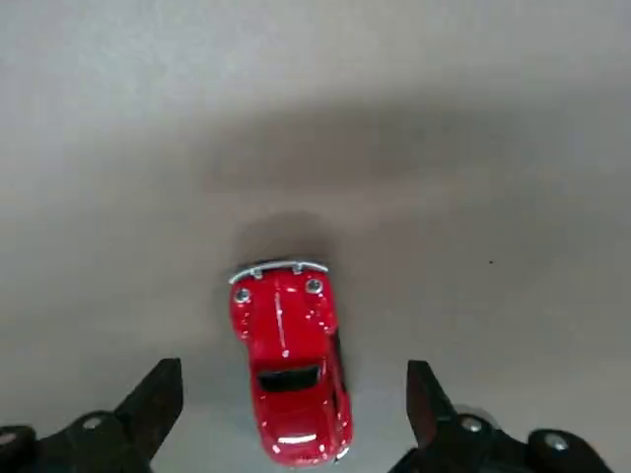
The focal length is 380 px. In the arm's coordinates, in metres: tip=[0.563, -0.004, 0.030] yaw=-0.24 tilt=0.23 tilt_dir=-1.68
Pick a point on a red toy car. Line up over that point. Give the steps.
Red toy car: pixel (289, 362)
Going straight down, the gripper lands at: (297, 363)
Offset right in the image ≈ -0.003 m
Offset up in the image ≈ 0.000 m
Image right, in the arm's axes = (cos(yaw), sin(yaw)) = (cos(-0.24), sin(-0.24)) = (0.971, -0.238)
Image up, in the arm's axes = (-sin(yaw), cos(yaw)) = (0.238, 0.971)
Move = offset right × image right + offset up × image up = -0.003 × (0.971, -0.238) + 0.000 × (0.238, 0.971) = (-0.003, 0.001) m
Target = tip + move = (0.563, -0.004) + (-0.003, 0.001) = (0.560, -0.003) m
Length of the move = √((-0.003)² + 0.001²) = 0.003 m
Lined up before the move (within 0.02 m)? 0.003 < 0.02, so yes
